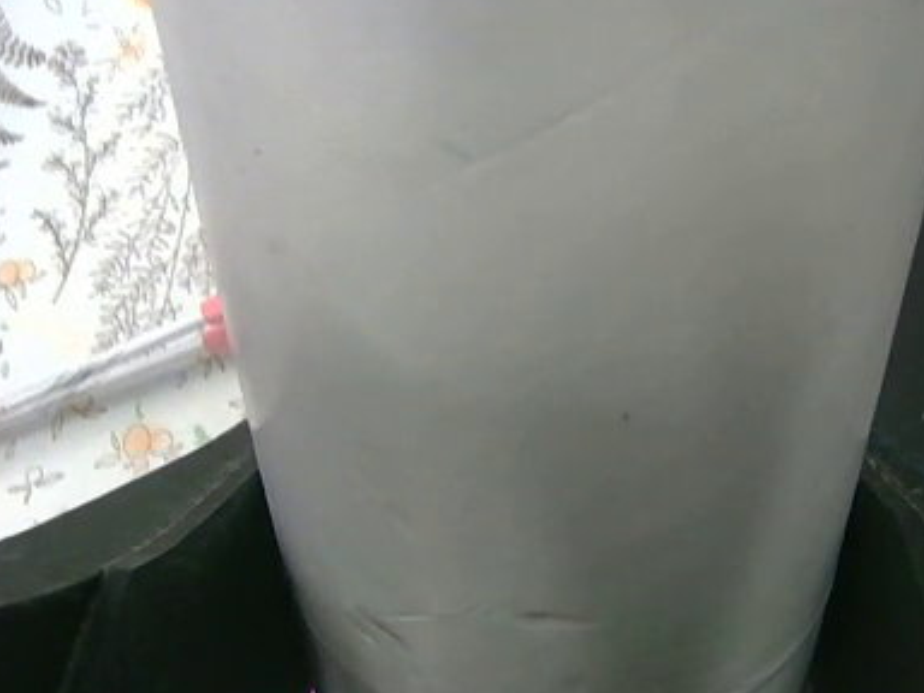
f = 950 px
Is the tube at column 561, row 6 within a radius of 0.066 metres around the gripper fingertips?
No

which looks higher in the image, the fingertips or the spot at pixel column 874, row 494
The fingertips

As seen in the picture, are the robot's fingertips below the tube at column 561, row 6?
Yes

